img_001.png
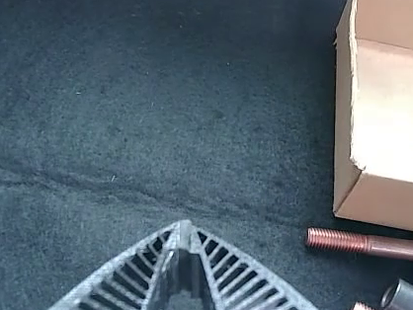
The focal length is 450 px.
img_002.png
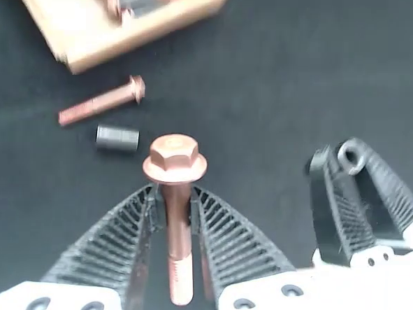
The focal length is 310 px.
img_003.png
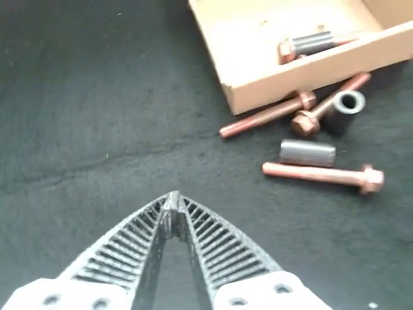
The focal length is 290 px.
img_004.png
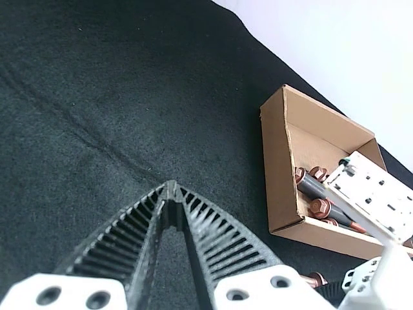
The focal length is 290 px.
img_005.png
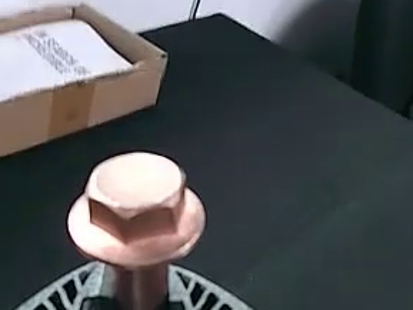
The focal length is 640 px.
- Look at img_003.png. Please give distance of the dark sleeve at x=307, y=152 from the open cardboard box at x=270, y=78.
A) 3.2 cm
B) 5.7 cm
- B) 5.7 cm
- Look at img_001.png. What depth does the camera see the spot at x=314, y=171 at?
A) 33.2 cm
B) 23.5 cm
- B) 23.5 cm
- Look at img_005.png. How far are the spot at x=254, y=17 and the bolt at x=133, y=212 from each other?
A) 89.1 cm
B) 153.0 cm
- A) 89.1 cm
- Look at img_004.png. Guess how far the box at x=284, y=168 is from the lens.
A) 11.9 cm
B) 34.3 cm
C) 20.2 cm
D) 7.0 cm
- B) 34.3 cm
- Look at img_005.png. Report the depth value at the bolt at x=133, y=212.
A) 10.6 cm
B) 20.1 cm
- A) 10.6 cm
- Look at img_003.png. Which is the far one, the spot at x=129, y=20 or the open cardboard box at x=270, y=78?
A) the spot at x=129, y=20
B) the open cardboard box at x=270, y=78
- A) the spot at x=129, y=20
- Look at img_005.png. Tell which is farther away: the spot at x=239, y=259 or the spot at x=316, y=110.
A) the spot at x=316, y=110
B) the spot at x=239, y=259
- A) the spot at x=316, y=110
